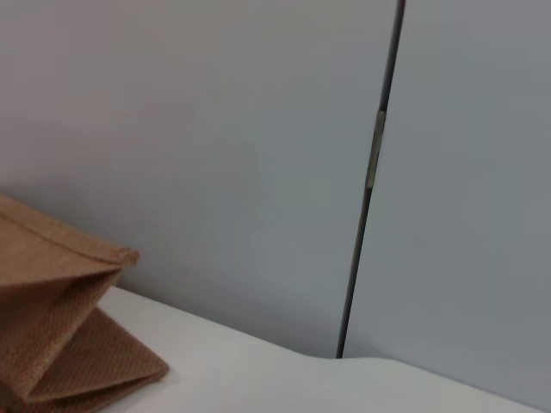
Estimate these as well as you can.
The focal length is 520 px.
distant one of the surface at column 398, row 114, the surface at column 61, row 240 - the surface at column 61, row 240
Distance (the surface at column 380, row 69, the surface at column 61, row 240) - 23 centimeters
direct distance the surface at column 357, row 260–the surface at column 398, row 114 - 10 centimeters
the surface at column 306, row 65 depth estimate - 29 centimeters
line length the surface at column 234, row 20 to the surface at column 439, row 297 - 20 centimeters
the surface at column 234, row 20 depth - 29 centimeters
